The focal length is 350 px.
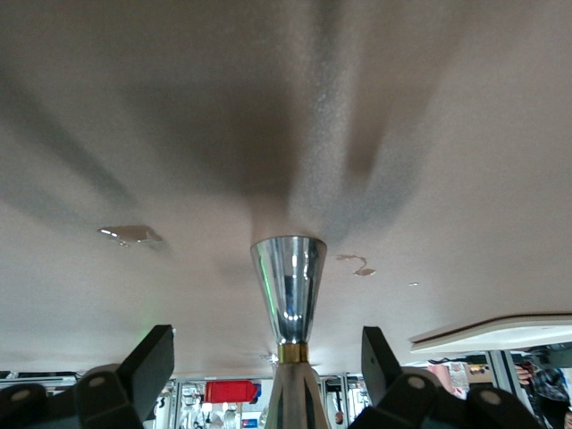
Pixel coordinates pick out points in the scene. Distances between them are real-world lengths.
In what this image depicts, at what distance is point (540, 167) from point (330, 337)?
1.404 feet

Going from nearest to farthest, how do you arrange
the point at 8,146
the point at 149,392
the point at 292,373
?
the point at 8,146
the point at 149,392
the point at 292,373

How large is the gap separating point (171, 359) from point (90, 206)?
74mm

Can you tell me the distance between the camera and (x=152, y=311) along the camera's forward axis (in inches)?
12.24

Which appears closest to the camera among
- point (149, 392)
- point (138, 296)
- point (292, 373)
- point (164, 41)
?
point (164, 41)

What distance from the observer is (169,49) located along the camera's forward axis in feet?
0.25

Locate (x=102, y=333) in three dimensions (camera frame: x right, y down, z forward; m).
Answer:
(-0.223, 0.138, 0.410)

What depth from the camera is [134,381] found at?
0.12 m

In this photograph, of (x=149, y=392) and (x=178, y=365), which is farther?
(x=178, y=365)

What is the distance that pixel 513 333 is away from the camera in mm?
453

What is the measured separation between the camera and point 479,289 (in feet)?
0.93

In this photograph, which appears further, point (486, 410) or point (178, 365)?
point (178, 365)

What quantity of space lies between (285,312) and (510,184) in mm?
111

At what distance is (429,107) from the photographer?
0.311ft

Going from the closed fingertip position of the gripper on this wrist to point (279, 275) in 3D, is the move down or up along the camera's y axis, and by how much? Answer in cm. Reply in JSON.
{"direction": "up", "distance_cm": 3.4}

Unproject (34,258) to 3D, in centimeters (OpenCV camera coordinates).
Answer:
(-13.7, 2.2, 18.5)

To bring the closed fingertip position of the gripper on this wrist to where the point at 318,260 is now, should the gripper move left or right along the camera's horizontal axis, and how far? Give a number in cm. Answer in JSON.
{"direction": "right", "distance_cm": 2.6}

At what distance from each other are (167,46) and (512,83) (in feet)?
0.28

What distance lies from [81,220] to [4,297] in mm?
167

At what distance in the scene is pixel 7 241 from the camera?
0.16 meters

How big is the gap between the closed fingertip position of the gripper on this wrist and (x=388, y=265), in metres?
0.10

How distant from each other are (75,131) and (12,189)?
0.158 ft

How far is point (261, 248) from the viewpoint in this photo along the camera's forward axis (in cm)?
17.5

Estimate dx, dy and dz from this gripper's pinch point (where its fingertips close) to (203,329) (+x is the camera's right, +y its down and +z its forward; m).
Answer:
(-0.090, 0.068, 0.242)

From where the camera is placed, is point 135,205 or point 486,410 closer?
point 486,410

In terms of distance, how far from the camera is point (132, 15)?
0.07 metres

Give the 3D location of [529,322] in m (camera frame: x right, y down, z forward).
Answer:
(0.279, 0.120, 0.397)
